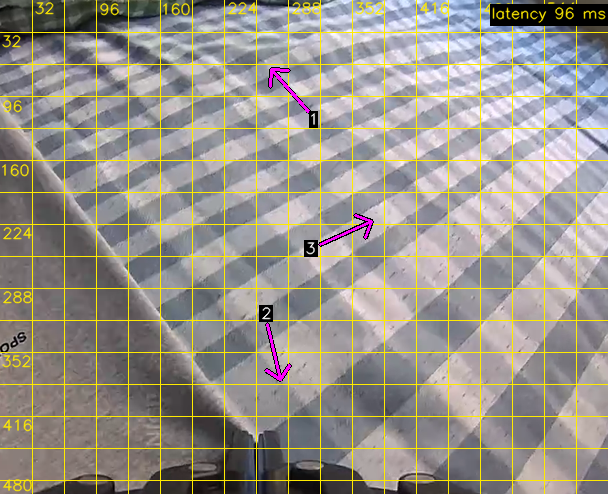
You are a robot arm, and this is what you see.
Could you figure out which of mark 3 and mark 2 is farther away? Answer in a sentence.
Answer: The more distant is mark 3.
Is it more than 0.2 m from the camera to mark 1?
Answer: yes
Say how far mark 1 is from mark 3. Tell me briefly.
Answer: Roughly 0.161 m in a straight line.
